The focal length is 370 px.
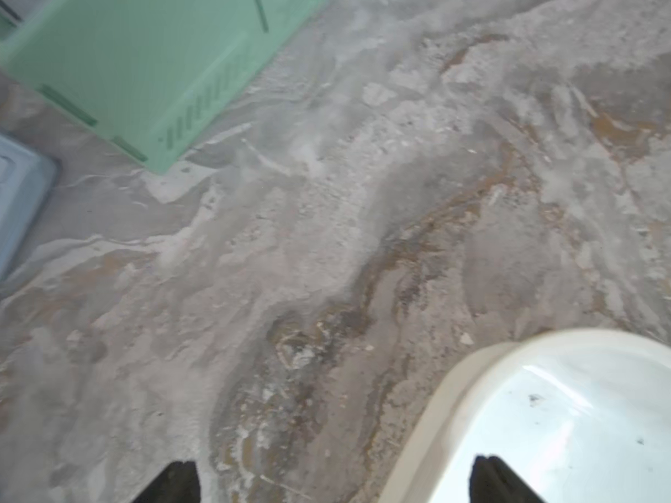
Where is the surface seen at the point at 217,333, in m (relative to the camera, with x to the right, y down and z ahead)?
(-0.057, 0.037, 0.177)

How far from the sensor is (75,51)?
0.107 m

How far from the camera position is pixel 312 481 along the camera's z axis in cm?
16.9

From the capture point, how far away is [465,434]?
169mm

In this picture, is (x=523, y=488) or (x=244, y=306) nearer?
(x=523, y=488)

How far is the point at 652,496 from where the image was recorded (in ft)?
0.545

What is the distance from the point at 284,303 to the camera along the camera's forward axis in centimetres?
17.8

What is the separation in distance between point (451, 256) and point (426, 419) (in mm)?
73

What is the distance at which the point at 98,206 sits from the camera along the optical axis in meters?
0.184

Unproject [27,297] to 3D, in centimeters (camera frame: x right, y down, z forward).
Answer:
(-15.0, 2.1, 18.0)

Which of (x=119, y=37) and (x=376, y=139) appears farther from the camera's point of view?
(x=376, y=139)

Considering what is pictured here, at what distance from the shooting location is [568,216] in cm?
18.0

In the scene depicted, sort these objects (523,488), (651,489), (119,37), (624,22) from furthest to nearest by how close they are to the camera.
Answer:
(624,22) > (651,489) > (119,37) > (523,488)

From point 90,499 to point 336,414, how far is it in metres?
0.121

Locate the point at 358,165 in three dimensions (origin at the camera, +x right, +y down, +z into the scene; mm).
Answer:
(11, -39, 184)

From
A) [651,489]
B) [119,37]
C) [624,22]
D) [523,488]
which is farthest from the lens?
[624,22]

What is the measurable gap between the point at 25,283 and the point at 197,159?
101 millimetres

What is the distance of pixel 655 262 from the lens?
0.582 feet

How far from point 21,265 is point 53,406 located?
0.216 feet

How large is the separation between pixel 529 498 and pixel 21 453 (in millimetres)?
217

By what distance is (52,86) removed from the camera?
0.355 feet

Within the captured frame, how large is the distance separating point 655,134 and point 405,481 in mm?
198

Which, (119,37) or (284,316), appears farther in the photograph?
(284,316)
